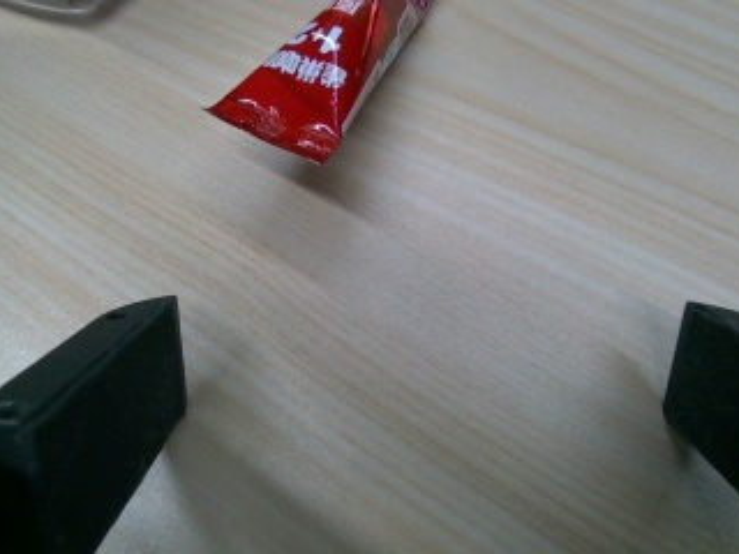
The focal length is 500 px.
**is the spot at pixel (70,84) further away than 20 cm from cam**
no

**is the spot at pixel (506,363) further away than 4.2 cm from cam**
yes

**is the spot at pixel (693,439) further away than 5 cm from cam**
yes

